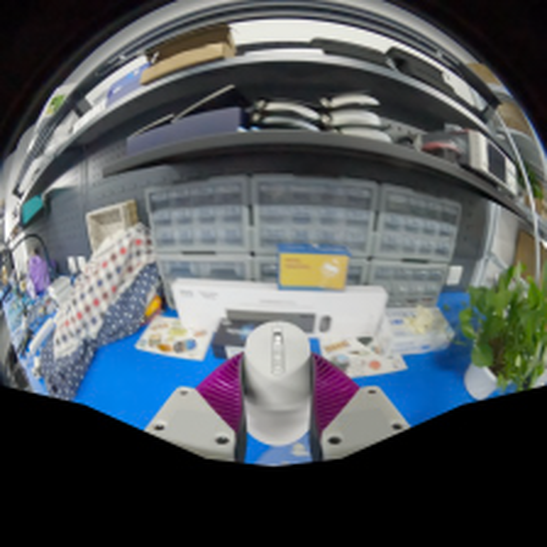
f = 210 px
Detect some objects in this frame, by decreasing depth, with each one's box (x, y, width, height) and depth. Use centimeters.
- clear plastic drawer cabinet: [156, 254, 96, 54], 54.8 cm
- clear plastic drawer cabinet: [252, 256, 117, 30], 52.2 cm
- sticker sheet: [137, 315, 75, 46], 51.7 cm
- clear plastic drawer cabinet: [369, 259, 80, 49], 51.2 cm
- clear plastic drawer cabinet: [147, 176, 105, 78], 47.5 cm
- sticker sheet: [320, 337, 88, 42], 45.6 cm
- clear plastic drawer cabinet: [252, 173, 127, 83], 45.5 cm
- yellow and blue box: [278, 244, 74, 47], 44.4 cm
- clear plastic drawer cabinet: [374, 186, 88, 78], 43.8 cm
- cardboard box: [127, 107, 117, 49], 31.1 cm

